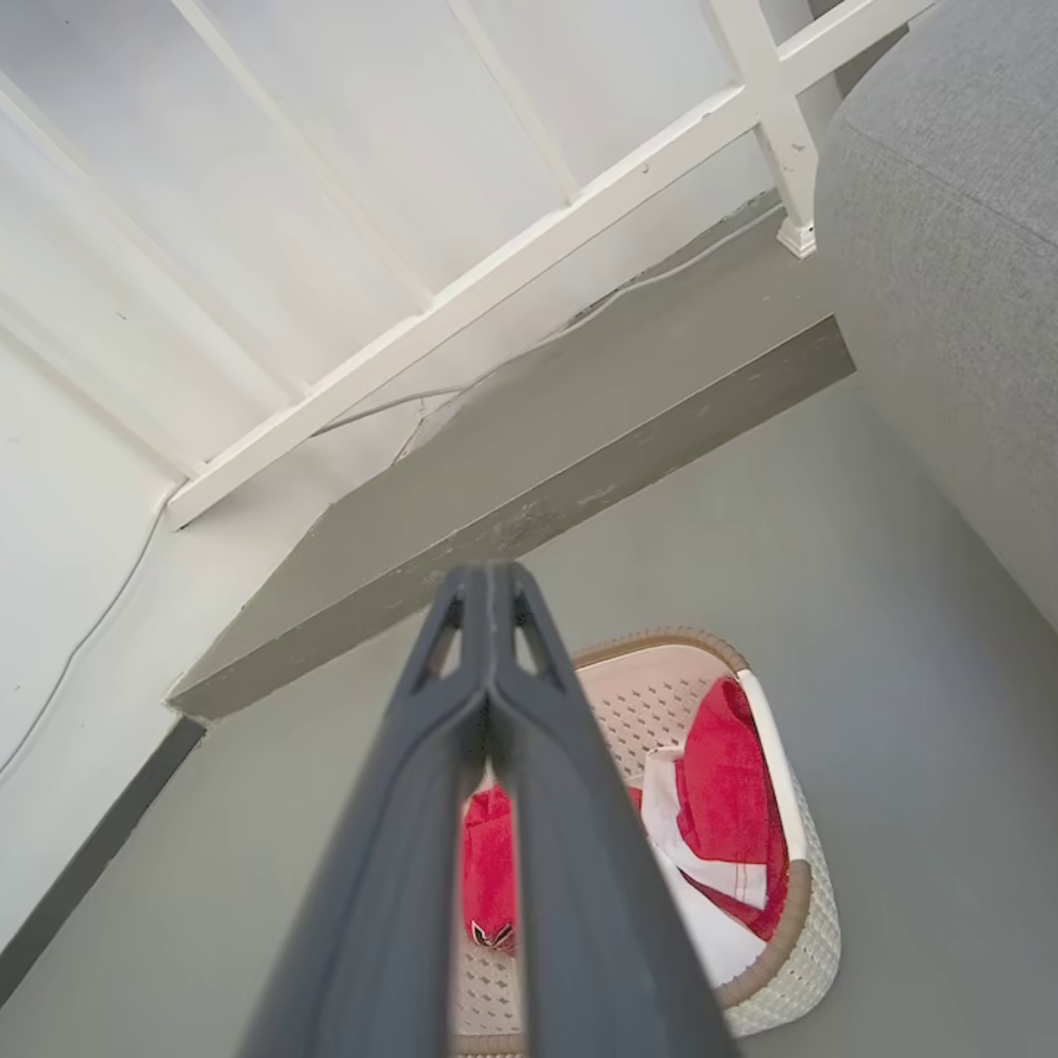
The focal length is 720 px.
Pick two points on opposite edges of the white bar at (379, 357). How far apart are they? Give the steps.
Real span ≈ 81.8 cm
Opposite edges: (169, 505), (749, 99)
Span in the image = √((749 − 169)² + (505 − 99)²) = 708 px
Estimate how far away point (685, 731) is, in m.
0.522
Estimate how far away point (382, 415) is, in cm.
113.2
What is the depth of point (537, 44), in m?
0.866
